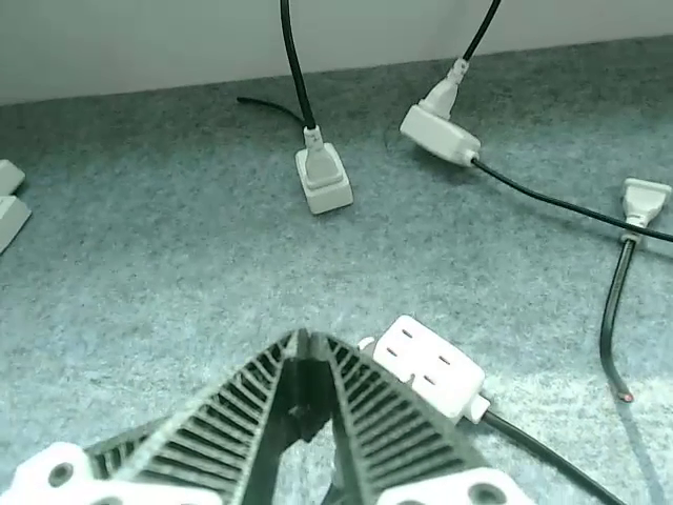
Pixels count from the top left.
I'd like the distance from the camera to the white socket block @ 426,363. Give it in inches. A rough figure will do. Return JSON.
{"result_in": 8}
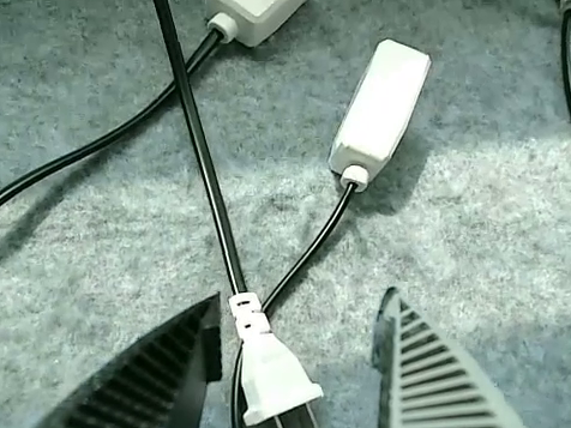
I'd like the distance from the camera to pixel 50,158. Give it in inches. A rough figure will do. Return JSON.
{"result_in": 7}
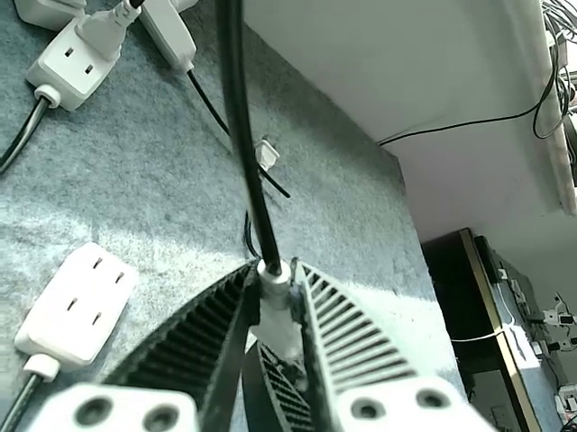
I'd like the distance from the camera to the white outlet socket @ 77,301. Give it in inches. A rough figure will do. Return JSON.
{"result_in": 7}
